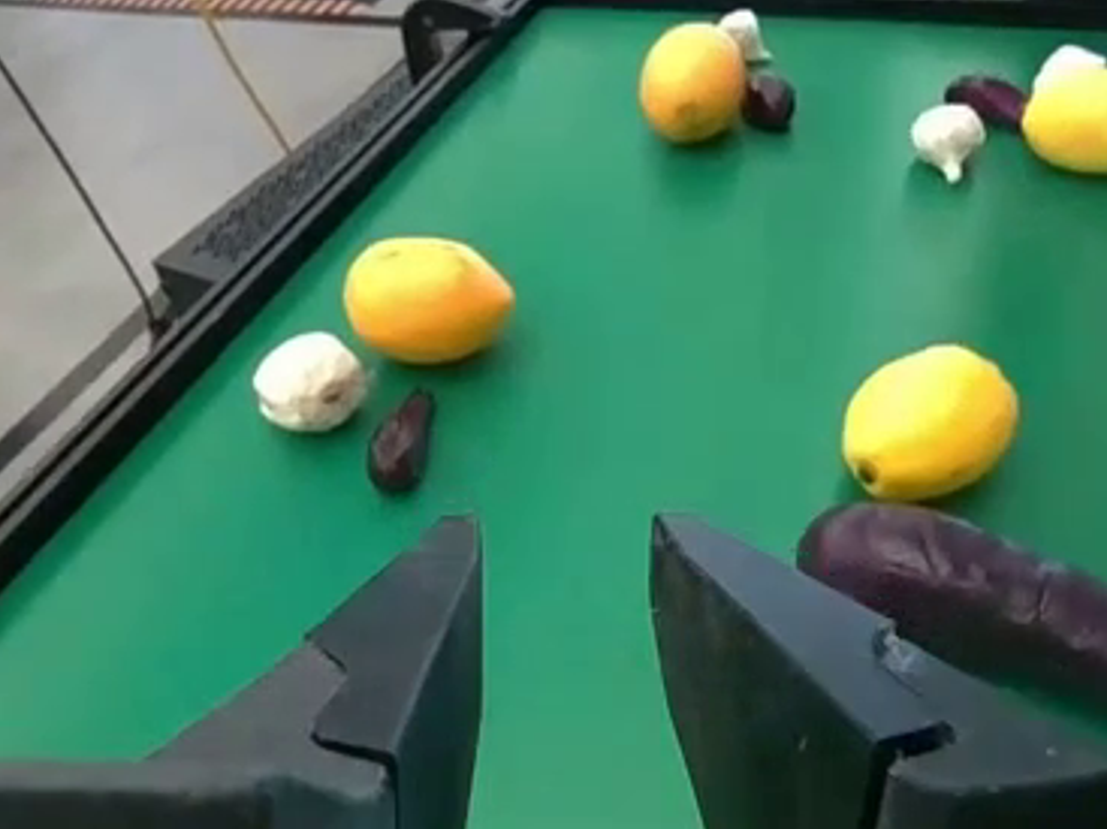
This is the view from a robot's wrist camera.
Width of the yellow fruit near [933, 408] please. Measure in cm.
6.4

The whitish knobbly bulb near [945, 134] or the yellow fruit near [933, 408]: which one is nearer the camera?
yellow fruit

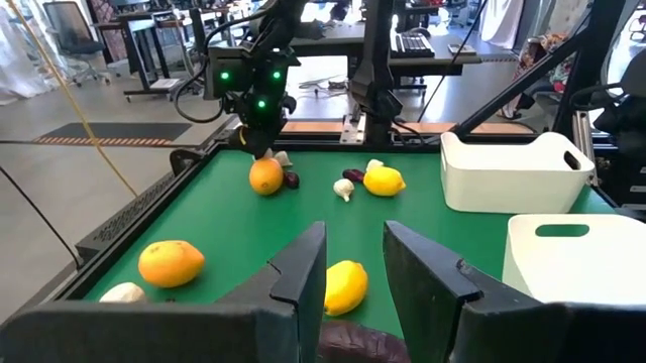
Width of the yellow lemon near [385, 183] please. Measure in cm.
6.7

The yellow fruit near [346, 285] or the yellow lemon near [385, 183]: which one is nearer the camera?
yellow fruit

